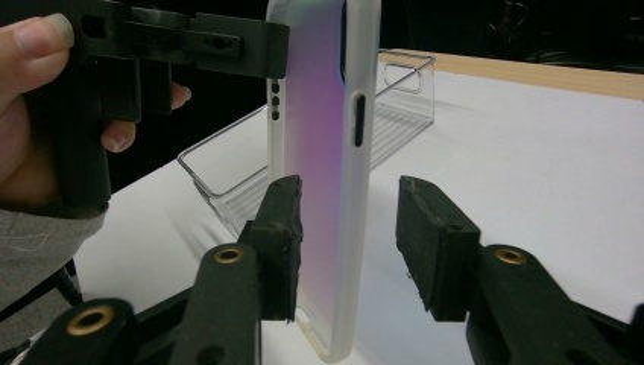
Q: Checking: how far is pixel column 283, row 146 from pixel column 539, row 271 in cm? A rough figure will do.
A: 13 cm
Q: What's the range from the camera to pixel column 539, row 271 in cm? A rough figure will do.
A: 6 cm
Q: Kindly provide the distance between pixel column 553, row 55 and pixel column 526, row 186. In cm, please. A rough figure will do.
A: 183 cm
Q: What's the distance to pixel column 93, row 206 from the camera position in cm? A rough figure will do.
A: 19 cm
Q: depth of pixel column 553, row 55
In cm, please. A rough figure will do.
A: 165 cm
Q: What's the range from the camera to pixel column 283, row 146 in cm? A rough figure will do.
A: 17 cm
